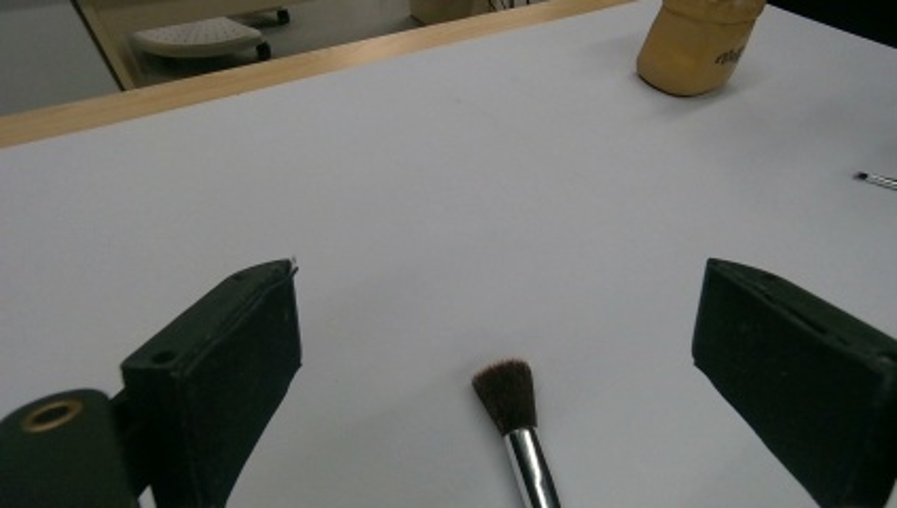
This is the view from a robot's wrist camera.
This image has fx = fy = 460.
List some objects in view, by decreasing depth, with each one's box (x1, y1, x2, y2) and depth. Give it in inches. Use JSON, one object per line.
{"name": "yellow container", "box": [637, 0, 766, 95], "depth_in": 14.1}
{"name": "makeup brush", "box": [472, 360, 561, 508], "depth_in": 7.7}

